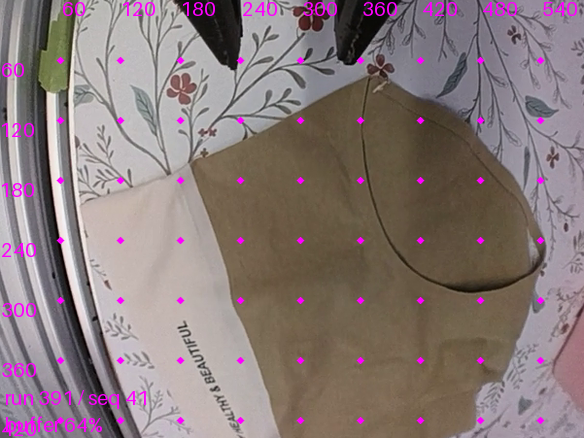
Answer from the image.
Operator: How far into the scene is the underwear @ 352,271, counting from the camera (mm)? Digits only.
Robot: 180
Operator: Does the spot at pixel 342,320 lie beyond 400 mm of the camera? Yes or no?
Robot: No
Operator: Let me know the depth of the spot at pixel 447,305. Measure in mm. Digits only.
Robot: 191
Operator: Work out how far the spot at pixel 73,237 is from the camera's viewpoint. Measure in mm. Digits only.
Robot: 187
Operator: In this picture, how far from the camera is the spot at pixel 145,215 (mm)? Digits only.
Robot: 168
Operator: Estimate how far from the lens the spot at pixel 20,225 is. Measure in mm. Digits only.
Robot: 163
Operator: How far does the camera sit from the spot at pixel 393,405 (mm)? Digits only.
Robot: 210
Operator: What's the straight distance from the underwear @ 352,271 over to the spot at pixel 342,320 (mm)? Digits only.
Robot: 31
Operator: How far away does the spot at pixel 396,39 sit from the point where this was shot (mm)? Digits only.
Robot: 155
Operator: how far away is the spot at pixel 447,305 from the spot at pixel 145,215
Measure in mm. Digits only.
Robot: 189
